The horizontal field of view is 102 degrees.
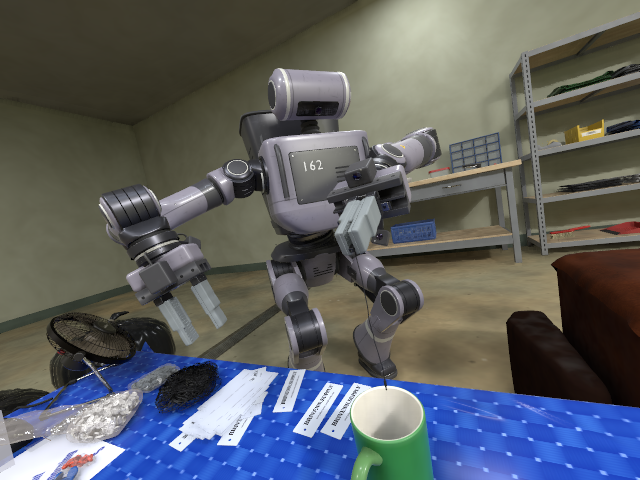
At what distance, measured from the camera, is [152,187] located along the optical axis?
470.9 centimetres

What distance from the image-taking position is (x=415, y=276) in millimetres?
2221

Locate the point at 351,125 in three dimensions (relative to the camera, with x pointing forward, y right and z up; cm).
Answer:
(303.0, 37.0, 134.4)

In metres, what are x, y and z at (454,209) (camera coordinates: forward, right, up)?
(2.730, 1.422, 0.323)

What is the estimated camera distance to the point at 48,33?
97.45 inches

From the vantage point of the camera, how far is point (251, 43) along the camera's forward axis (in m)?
3.127

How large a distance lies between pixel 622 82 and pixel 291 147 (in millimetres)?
2554

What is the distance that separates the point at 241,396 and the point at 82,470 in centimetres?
24.2

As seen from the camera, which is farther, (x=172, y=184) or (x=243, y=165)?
(x=172, y=184)

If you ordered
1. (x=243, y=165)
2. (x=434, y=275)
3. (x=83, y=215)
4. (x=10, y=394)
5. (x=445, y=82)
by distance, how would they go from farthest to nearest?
(x=83, y=215)
(x=445, y=82)
(x=434, y=275)
(x=10, y=394)
(x=243, y=165)

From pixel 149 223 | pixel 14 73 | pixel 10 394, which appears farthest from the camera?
pixel 14 73

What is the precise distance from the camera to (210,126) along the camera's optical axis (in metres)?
3.910

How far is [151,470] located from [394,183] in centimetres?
52.3

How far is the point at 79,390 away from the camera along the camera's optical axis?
0.640 meters

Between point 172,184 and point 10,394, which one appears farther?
point 172,184

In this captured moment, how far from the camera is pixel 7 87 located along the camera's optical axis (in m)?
3.093

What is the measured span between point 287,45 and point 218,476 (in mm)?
3946

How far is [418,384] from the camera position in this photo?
1.456 ft

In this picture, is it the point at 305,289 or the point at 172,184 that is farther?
the point at 172,184

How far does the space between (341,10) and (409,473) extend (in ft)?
12.512

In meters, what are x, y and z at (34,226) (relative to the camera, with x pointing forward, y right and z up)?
(3.383, -3.741, 0.177)

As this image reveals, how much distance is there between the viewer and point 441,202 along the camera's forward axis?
2771 millimetres

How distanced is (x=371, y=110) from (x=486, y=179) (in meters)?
1.494
